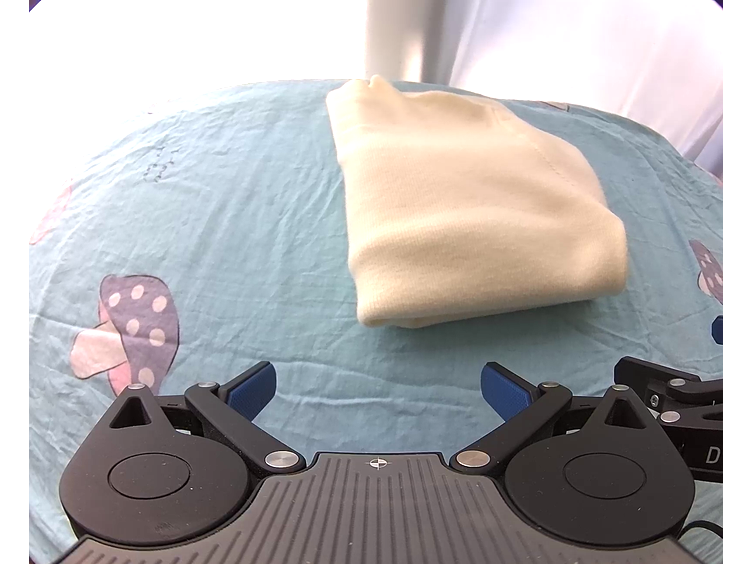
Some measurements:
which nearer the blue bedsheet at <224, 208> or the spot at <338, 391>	the spot at <338, 391>
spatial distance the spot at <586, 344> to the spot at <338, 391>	18.1 centimetres
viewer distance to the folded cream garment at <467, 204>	20.1 centimetres
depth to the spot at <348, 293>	22.6 centimetres
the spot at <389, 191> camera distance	20.9 centimetres
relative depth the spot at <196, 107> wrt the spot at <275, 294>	13.5 centimetres
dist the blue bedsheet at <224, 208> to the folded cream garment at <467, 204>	20.9 centimetres
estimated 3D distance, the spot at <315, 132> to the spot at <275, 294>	19.6 centimetres
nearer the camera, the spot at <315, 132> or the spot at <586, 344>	the spot at <586, 344>
